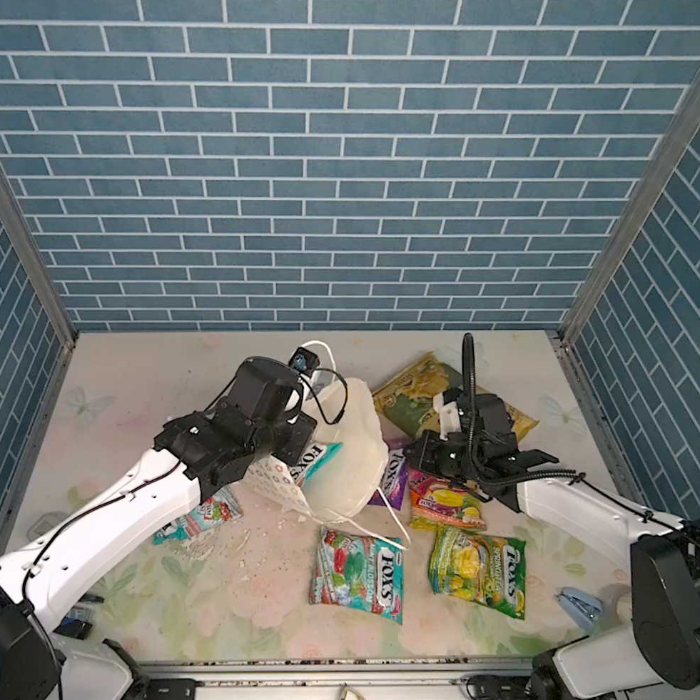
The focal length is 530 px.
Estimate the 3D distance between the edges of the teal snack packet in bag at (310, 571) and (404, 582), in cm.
15.4
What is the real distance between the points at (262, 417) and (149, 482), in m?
0.145
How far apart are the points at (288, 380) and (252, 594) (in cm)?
45.1
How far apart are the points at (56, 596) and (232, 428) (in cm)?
23.1
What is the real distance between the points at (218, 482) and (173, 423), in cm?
7.8
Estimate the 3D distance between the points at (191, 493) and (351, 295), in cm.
77.7
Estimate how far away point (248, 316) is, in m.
1.242
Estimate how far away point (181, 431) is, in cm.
54.4
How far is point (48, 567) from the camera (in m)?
0.432
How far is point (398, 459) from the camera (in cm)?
90.9
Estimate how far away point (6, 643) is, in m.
0.386
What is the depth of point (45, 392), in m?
1.182
